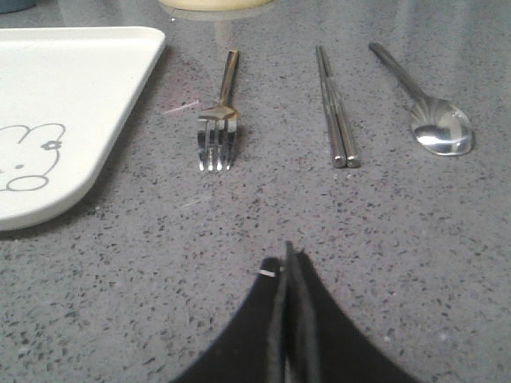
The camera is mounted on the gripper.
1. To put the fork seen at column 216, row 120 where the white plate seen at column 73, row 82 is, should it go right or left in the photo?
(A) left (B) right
A
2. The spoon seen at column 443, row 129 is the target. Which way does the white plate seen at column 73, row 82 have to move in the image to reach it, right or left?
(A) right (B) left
A
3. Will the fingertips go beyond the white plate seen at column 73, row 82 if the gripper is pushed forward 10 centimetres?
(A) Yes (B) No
B
